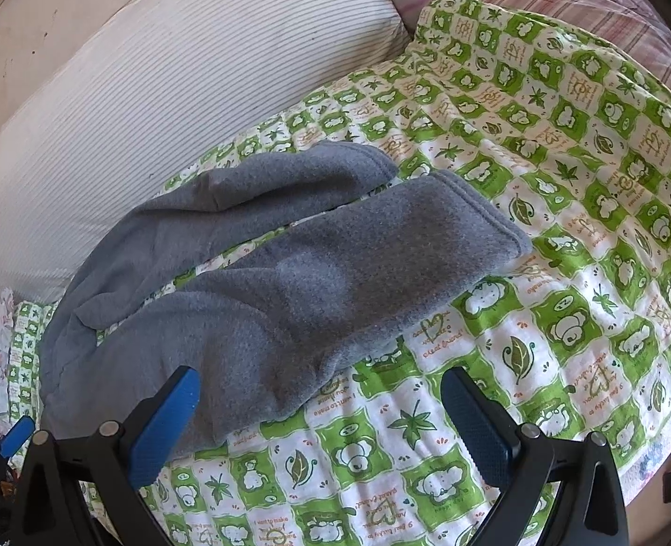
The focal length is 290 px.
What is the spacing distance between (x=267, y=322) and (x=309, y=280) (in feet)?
0.15

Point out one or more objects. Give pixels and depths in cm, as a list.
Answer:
- pants [276, 279]: 21.7 cm

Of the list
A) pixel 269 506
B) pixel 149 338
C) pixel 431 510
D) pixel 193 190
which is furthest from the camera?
pixel 193 190

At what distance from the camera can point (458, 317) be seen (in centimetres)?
17.2

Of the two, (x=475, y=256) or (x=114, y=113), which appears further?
(x=114, y=113)

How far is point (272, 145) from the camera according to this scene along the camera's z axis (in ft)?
1.15

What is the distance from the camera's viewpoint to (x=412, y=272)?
0.18 m

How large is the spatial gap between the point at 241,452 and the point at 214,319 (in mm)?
114

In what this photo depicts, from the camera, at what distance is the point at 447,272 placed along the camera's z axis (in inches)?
6.47

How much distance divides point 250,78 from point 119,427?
0.54 metres

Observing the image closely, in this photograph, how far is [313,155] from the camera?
240 mm

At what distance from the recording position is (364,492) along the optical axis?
13.7 cm

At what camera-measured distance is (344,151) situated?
0.24 m

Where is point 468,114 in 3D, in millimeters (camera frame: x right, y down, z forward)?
(148, -175, 258)

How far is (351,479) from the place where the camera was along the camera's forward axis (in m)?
0.14

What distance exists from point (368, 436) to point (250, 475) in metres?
0.10

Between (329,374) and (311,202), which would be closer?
(329,374)

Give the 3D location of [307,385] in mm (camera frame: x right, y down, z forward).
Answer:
(-17, 71, 172)
